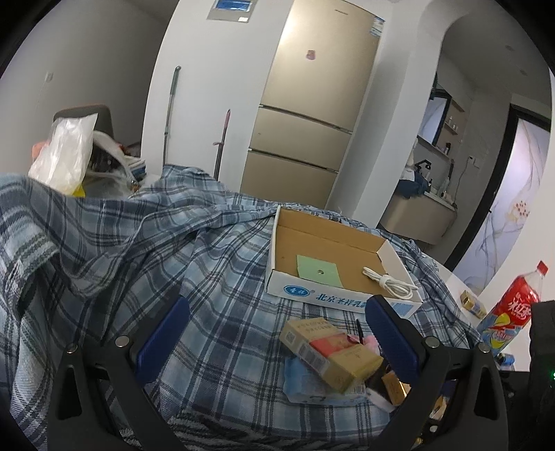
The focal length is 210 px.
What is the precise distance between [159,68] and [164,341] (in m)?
1.89

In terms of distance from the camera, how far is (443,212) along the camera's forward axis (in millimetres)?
1396

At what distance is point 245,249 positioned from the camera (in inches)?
12.75

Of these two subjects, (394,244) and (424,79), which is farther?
(424,79)

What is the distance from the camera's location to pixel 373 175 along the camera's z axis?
1264 millimetres

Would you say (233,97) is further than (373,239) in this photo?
Yes

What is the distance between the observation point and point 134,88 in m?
2.11

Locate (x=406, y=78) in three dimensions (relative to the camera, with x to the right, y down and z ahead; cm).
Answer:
(82.0, -98.5, 89.5)

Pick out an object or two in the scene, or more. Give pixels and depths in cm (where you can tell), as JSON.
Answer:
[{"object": "red soda bottle", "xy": [513, 309]}, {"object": "pale blue packet", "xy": [305, 382], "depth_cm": 14.5}, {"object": "green card", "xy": [317, 272], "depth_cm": 31.1}, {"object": "red-and-gold pack", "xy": [330, 350], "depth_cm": 14.7}, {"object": "tray", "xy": [392, 250], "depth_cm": 37.9}]

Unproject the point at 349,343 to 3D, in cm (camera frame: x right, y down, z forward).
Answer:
(6.3, 9.6, 16.1)

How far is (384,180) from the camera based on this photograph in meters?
1.28

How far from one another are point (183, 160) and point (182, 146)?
118 millimetres

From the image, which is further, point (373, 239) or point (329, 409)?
point (373, 239)

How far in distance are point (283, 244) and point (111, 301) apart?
0.27m

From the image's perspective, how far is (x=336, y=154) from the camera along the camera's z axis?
110.7 cm

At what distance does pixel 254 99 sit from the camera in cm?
132.7

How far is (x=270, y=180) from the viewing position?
1.17 metres

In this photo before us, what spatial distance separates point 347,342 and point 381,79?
174.6 cm
